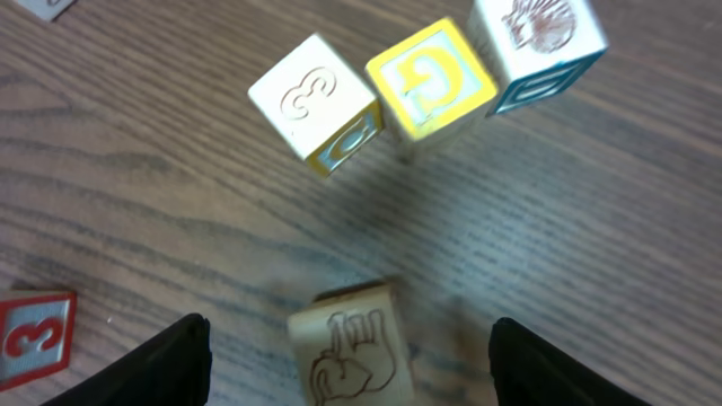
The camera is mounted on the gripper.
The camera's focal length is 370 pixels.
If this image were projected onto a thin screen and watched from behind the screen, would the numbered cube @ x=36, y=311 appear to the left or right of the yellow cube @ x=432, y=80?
right

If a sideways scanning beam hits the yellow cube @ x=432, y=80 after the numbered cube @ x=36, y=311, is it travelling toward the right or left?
right

